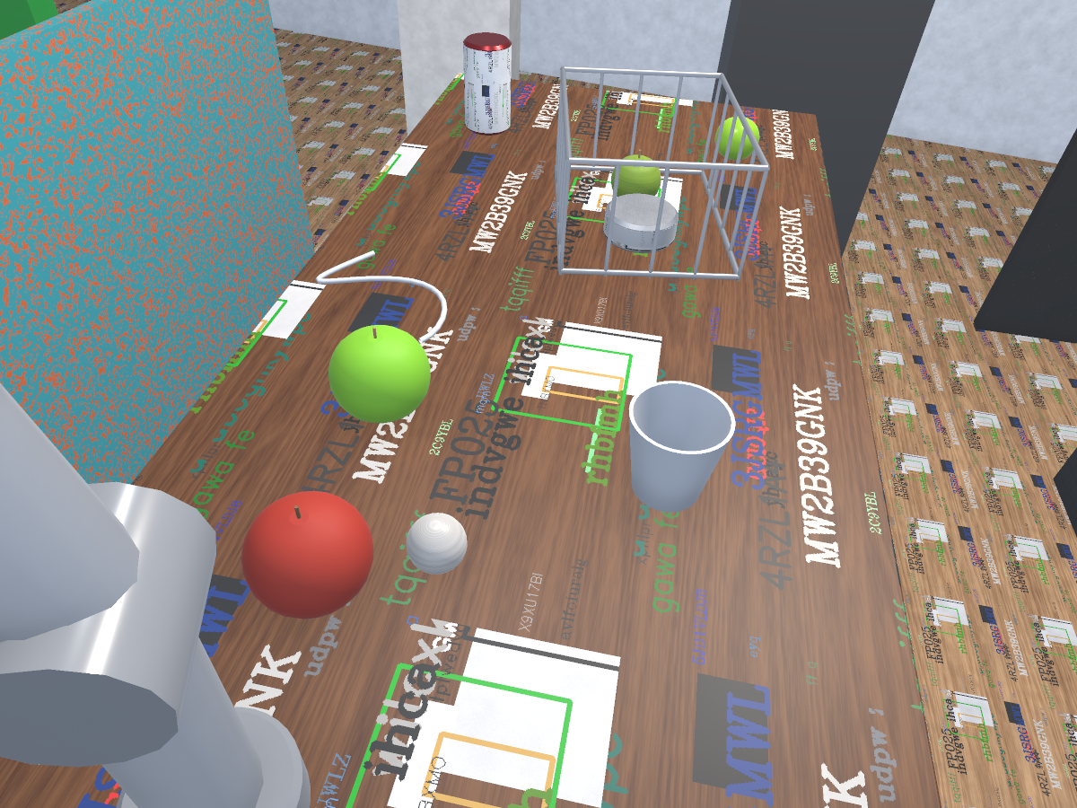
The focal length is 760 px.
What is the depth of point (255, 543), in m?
0.473
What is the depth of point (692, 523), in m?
0.585
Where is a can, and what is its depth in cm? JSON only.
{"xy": [641, 223], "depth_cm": 85.4}
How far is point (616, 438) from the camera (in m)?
0.650
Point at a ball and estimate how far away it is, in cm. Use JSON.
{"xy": [436, 543], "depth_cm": 51.4}
